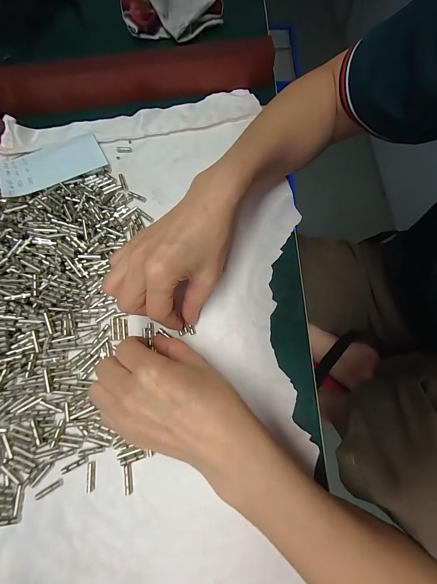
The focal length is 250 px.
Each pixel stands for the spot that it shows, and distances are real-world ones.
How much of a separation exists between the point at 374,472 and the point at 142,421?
6.78 inches

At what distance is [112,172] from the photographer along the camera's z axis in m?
0.28

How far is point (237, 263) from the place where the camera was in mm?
244

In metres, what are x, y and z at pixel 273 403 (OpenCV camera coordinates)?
(0.048, 0.094, 0.219)

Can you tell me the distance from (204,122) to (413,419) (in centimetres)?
33.8

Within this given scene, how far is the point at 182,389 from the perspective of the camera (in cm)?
16.7

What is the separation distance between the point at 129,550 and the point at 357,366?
40.2 cm

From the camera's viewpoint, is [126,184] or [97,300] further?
[126,184]

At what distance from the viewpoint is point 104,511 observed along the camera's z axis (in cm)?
21.3

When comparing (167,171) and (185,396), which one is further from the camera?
(167,171)

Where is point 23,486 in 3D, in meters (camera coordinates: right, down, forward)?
(-0.155, 0.154, 0.219)

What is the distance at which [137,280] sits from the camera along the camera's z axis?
0.624 ft

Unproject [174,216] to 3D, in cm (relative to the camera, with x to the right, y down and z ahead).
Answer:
(-3.2, -5.6, 18.8)

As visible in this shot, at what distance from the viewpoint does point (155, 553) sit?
0.665ft

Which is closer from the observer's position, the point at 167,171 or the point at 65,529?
the point at 65,529

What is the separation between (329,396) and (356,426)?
0.747ft

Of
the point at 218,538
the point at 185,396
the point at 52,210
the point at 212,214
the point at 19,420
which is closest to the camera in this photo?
the point at 185,396

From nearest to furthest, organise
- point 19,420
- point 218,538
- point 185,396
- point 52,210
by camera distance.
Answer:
1. point 185,396
2. point 218,538
3. point 19,420
4. point 52,210

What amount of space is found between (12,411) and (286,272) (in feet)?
0.88

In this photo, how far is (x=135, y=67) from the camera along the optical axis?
267 mm

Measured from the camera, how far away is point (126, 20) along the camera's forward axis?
300 millimetres

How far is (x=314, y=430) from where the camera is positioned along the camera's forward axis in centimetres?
21.2
